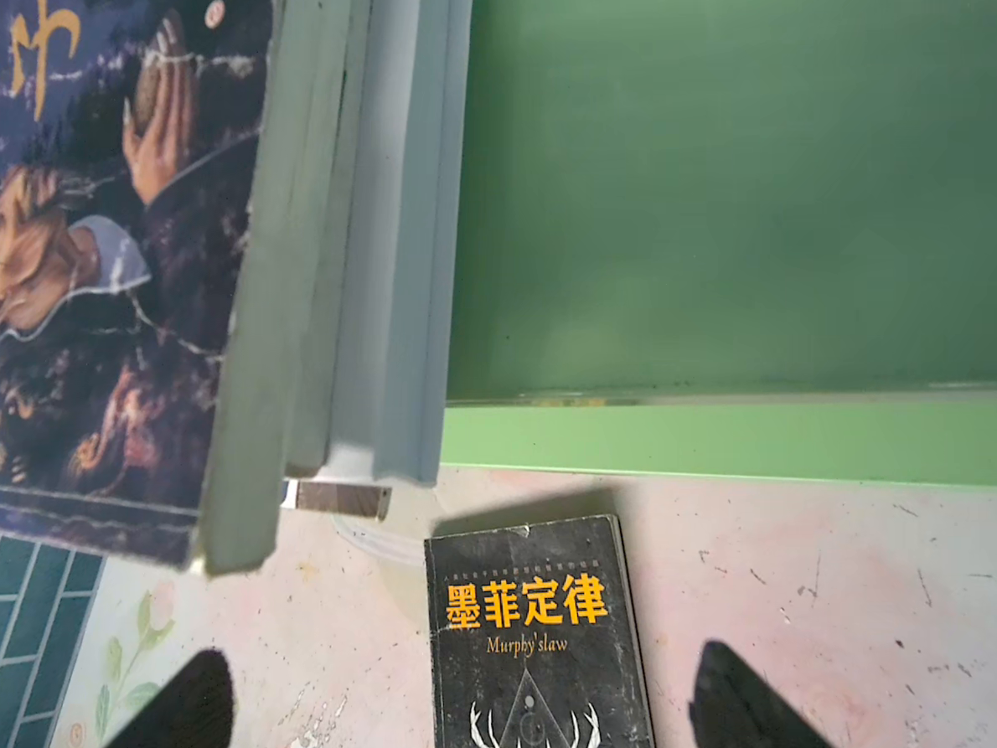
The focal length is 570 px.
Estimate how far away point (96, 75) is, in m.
0.128
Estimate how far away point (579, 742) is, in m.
0.345
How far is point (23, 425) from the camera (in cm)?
11.9
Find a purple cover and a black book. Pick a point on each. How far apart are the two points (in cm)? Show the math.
Purple cover: at (5, 393), depth: about 12.5 cm
Black book: at (541, 714), depth: about 36.1 cm
Gap across the image: about 26.0 cm
Depth gap = 36.1 - 12.5 = 23.6 cm
Total distance = sqrt(gap across the image^2 + depth gap^2) = sqrt(26.0^2 + 23.6^2) = 35.1 cm
